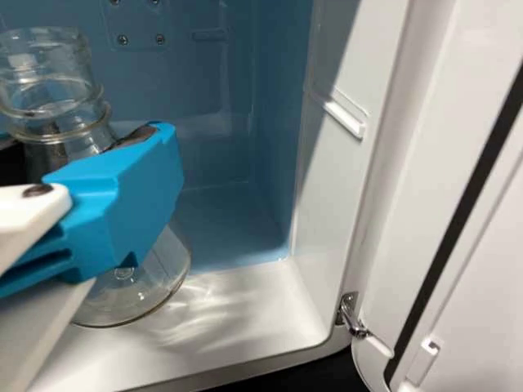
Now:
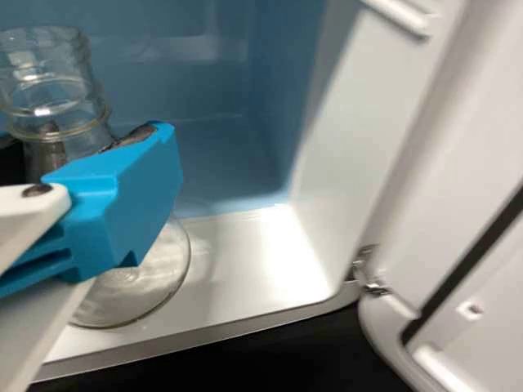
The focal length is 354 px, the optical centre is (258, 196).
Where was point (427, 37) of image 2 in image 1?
[362, 140]
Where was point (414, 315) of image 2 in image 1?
[390, 354]
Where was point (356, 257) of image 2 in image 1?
[340, 303]
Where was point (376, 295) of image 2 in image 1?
[360, 337]
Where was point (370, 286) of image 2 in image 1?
[355, 329]
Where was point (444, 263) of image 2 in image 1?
[405, 305]
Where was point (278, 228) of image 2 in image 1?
[279, 280]
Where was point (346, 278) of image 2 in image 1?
[334, 323]
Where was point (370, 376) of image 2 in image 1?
out of view
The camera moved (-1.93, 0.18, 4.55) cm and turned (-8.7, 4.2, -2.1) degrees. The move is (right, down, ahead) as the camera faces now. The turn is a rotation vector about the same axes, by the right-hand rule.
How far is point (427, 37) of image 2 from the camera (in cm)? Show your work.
In image 1: (362, 140)
Lens distortion: small
Without the rotation = (362, 140) rotated by (8.7, -4.2, 2.1) degrees = (340, 88)
Parallax in x = 340 - 427 = -87 px
Pixels from centre = 340 - 258 = 82 px
Depth = (focal length * move right - pixels from centre * move ahead) / parallax = (354 * (-1.93) - 82 * 4.55) / (-87) = (-683.22 - 373.1) / (-87) = -1056.32 / (-87) = 12.1 cm
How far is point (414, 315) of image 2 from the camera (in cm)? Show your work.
In image 1: (390, 354)
Lens distortion: small
Without the rotation = (390, 354) rotated by (8.7, -4.2, 2.1) degrees = (351, 294)
Parallax in x = 351 - 414 = -63 px
Pixels from centre = 351 - 258 = 93 px
Depth = (focal length * move right - pixels from centre * move ahead) / parallax = (354 * (-1.93) - 93 * 4.55) / (-63) = (-683.22 - 423.15) / (-63) = -1106.37 / (-63) = 17.6 cm
